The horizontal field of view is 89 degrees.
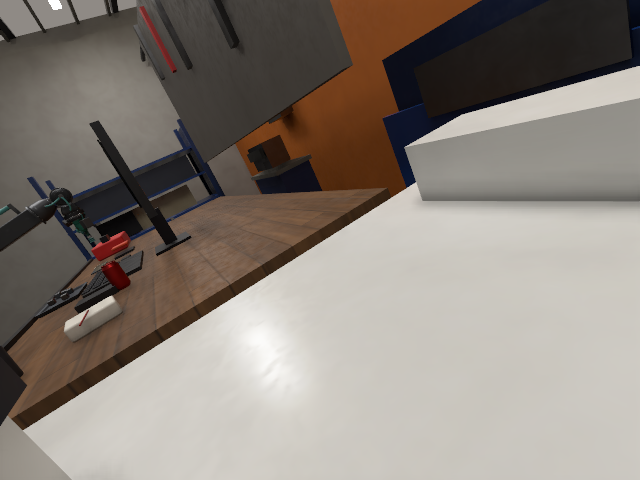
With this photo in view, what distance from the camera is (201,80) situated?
212.7cm

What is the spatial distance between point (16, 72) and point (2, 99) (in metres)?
0.514

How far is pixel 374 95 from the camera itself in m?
3.039

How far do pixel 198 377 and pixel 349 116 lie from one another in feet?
11.436

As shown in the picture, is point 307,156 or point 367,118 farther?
point 307,156

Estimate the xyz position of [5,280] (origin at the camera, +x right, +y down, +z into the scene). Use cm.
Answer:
(-551.8, 71.1, 576.4)

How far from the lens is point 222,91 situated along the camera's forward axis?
1915 mm

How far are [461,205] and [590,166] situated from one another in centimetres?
16.8

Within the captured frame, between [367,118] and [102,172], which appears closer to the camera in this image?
[367,118]

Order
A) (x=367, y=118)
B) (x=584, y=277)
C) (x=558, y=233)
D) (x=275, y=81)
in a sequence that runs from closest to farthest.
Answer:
1. (x=584, y=277)
2. (x=558, y=233)
3. (x=275, y=81)
4. (x=367, y=118)

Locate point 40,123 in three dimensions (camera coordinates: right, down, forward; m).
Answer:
(-4.896, -2.041, 5.754)

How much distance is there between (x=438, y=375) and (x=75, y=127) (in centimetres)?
762.9

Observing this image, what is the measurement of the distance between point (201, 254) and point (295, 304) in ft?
3.327

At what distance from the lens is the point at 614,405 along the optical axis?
0.176 m

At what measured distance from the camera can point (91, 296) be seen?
4.447 feet

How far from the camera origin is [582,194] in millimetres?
362

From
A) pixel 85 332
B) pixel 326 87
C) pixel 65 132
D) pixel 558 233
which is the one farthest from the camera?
pixel 65 132

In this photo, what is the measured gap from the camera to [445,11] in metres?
2.131

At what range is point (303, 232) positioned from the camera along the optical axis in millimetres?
1009

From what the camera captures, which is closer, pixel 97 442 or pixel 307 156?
pixel 97 442

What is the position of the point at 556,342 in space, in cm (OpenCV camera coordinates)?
(16.1, 7.0, 22.4)

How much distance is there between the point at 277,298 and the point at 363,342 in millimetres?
193

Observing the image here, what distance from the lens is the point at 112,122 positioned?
6.230 metres
